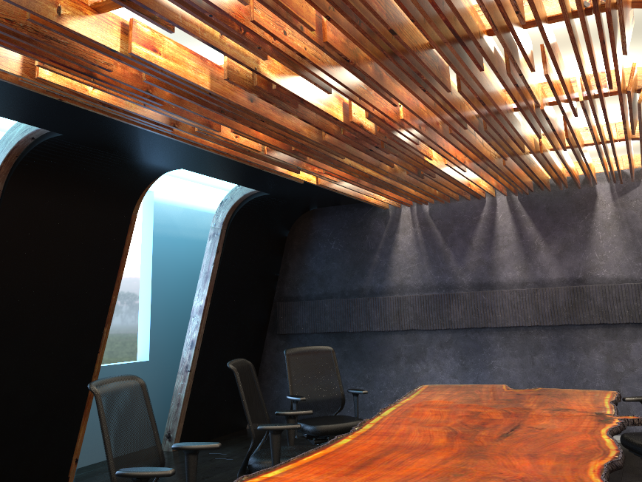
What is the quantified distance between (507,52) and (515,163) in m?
3.02

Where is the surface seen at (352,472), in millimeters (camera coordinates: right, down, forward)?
(146, 1036, 3127)

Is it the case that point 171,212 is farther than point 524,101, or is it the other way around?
point 171,212

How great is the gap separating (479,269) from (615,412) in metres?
4.17

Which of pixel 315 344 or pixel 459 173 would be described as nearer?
pixel 459 173

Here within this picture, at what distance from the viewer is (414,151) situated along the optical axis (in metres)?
5.84

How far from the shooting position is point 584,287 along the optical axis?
791cm

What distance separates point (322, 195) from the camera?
8.51 metres

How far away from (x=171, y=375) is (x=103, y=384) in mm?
5604

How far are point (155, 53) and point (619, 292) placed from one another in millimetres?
6326

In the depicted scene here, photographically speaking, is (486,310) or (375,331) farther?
(375,331)

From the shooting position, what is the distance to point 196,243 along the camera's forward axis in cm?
982

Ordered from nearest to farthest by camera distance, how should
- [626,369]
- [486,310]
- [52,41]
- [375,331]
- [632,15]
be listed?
[52,41]
[632,15]
[626,369]
[486,310]
[375,331]

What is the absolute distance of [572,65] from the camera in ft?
18.1

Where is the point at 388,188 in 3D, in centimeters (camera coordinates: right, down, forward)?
(79, -61, 758)

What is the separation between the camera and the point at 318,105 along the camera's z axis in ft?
14.5

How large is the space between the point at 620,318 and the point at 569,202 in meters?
1.47

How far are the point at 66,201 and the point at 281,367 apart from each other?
4573 millimetres

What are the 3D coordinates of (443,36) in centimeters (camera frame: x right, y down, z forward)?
(65, -107, 330)

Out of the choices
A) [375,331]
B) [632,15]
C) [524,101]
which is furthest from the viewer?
[375,331]

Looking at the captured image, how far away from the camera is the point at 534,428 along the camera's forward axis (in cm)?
402

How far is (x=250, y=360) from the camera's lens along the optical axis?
9563 mm

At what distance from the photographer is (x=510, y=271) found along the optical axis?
8341 millimetres
